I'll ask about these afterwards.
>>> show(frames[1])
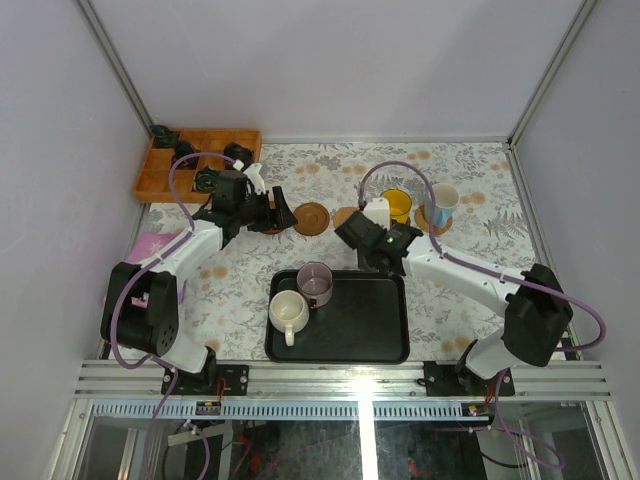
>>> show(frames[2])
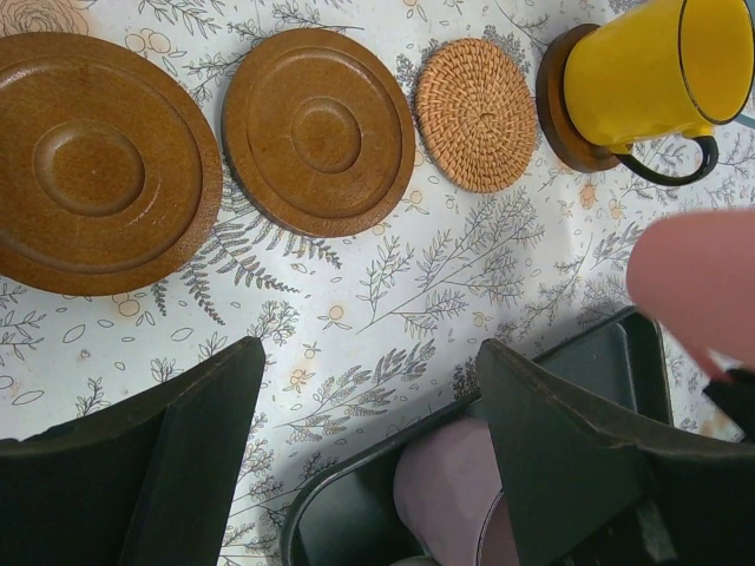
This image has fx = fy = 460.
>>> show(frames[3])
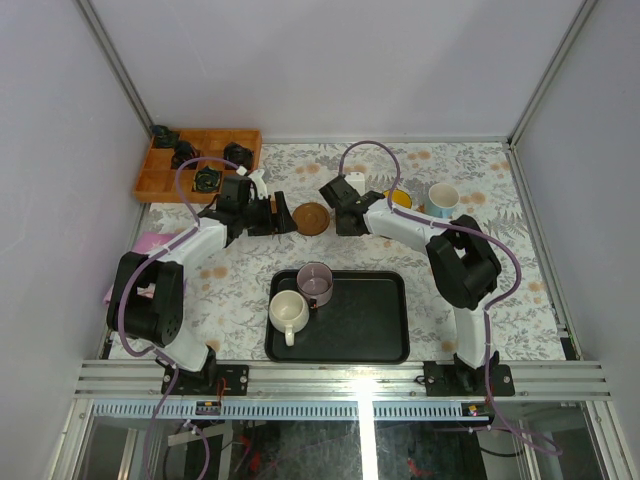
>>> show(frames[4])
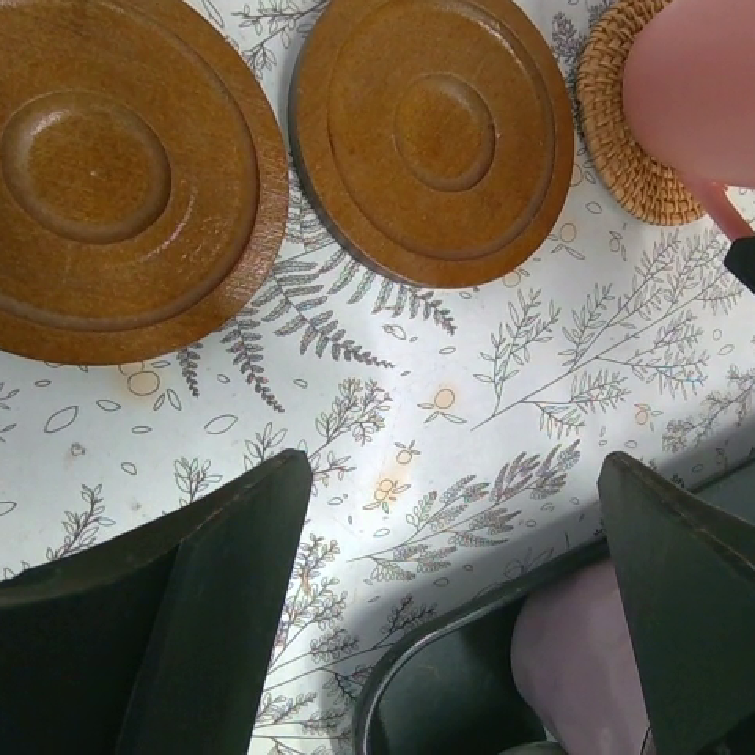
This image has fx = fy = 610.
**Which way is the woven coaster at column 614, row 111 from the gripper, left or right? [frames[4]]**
Right, that's it.

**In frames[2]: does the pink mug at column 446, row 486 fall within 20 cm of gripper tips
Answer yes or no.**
Yes

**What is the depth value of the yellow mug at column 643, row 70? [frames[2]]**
It's about 27.5 cm away.

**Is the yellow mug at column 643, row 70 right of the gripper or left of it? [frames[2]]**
The answer is right.

